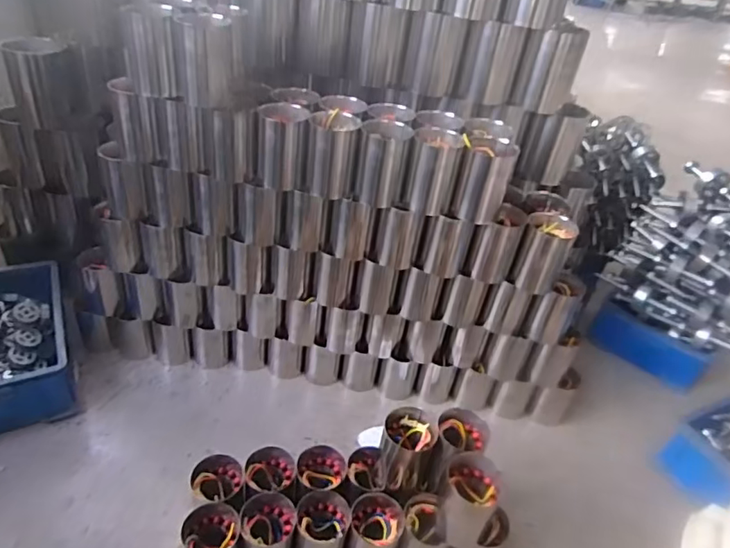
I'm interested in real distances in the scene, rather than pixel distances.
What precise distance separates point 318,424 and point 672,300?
907 mm

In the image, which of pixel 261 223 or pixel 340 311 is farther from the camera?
pixel 340 311

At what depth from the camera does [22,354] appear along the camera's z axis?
108.5cm

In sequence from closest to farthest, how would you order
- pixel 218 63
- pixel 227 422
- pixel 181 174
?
pixel 218 63 → pixel 181 174 → pixel 227 422

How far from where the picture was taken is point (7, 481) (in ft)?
3.027

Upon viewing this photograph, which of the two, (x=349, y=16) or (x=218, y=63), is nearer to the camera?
(x=218, y=63)

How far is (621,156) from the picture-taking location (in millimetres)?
1467

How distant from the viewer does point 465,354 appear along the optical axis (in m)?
1.183

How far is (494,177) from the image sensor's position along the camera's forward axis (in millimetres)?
905

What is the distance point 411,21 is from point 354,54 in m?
0.135

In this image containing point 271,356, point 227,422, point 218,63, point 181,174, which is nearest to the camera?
point 218,63

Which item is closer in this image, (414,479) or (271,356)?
(414,479)

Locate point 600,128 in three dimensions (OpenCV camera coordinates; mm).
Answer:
(646, -400, 1460)

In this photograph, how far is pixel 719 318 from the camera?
1245mm

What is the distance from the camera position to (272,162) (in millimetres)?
934

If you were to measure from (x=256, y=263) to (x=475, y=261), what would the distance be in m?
0.436

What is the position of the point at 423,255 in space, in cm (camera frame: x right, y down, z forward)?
(11.3, -3.5, 101.7)

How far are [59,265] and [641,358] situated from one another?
1501mm

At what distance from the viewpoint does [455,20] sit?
103.9 cm

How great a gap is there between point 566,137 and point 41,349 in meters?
1.224

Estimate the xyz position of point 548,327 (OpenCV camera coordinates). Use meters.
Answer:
(0.379, 0.111, 1.095)

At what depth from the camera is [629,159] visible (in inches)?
57.18

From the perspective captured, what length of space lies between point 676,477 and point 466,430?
1.761 feet
